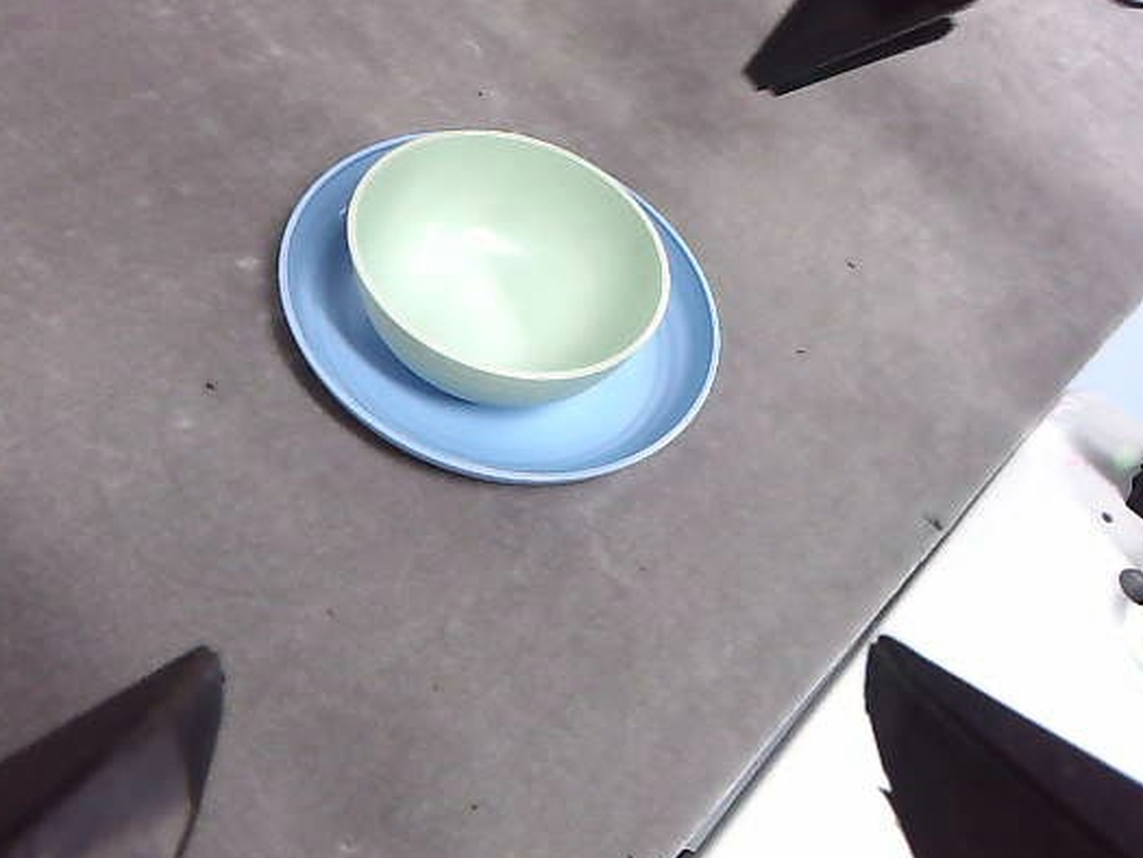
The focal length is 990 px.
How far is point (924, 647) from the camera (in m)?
0.428
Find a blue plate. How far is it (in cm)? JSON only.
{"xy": [597, 432], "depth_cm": 43.1}
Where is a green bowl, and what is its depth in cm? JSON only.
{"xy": [510, 262], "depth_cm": 47.4}
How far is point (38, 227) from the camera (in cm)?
42.5
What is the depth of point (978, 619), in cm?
44.3
